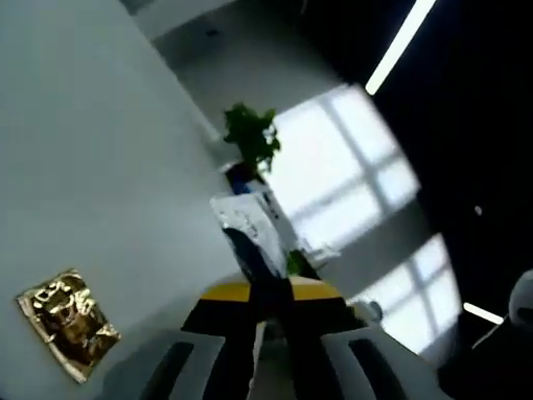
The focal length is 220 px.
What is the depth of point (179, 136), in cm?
60.1
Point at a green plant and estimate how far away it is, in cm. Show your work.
Pixel: (252, 132)
Edges: (251, 167), (253, 110)
Span in pixels = √((253 − 251)² + (167 − 110)²) = 57 px
Actual span ≈ 30.1 cm
Distance from the camera = focal length × actual span / span in pixels = 220 × 30.1 / 57 = 116.2 cm
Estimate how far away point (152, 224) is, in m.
0.26
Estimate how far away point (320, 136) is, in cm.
242.8
